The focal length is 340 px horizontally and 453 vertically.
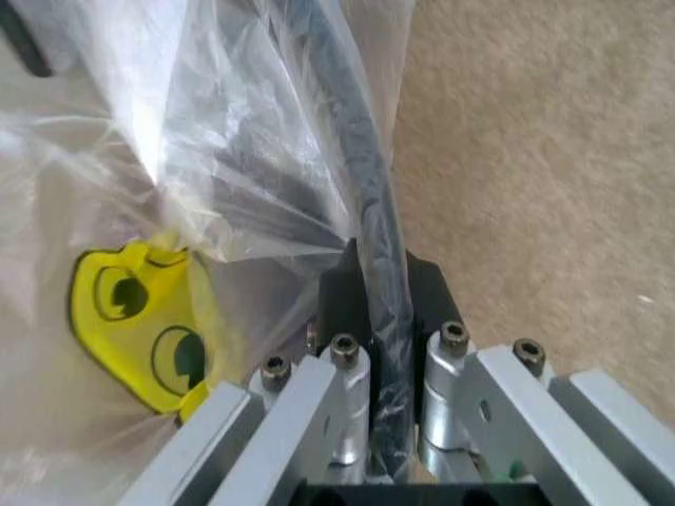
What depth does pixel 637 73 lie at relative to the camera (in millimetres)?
310

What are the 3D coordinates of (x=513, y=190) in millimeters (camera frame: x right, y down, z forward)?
(172, -48, 325)

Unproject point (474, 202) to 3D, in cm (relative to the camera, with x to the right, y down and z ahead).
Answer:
(13.7, -3.9, 33.0)

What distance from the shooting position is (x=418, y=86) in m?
0.338

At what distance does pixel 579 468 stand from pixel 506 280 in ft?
0.981

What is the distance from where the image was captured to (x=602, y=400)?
6.9 cm

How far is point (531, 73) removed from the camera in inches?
12.71

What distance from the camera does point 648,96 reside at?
0.309 meters

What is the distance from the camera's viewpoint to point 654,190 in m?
0.308

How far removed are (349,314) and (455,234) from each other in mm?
260

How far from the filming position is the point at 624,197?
12.26 inches

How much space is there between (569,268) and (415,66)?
206mm

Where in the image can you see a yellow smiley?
(137,326)

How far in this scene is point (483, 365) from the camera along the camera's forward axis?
0.077 metres

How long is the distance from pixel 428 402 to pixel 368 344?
20mm

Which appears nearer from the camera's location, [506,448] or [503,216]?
[506,448]

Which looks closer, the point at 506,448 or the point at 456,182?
the point at 506,448
